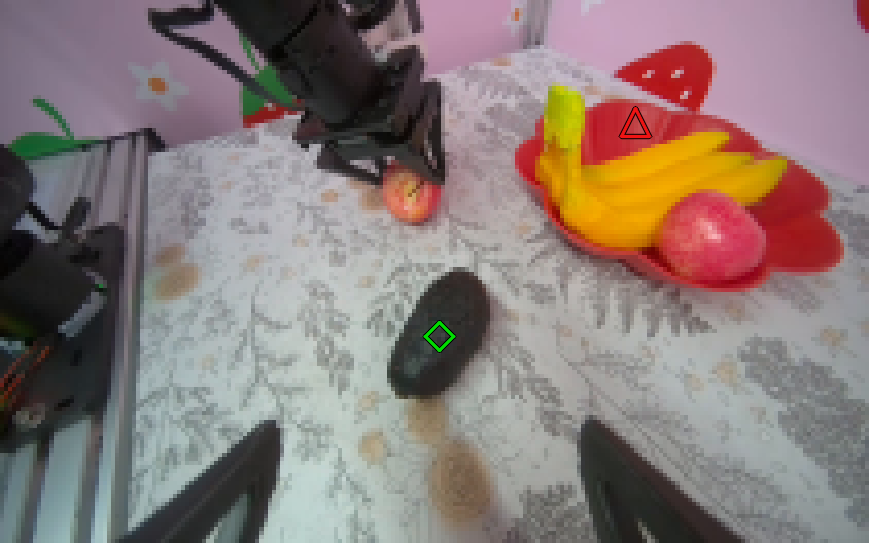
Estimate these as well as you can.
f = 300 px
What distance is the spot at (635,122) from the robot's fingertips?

409 mm

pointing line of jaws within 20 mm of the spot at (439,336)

no

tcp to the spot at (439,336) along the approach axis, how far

88 mm

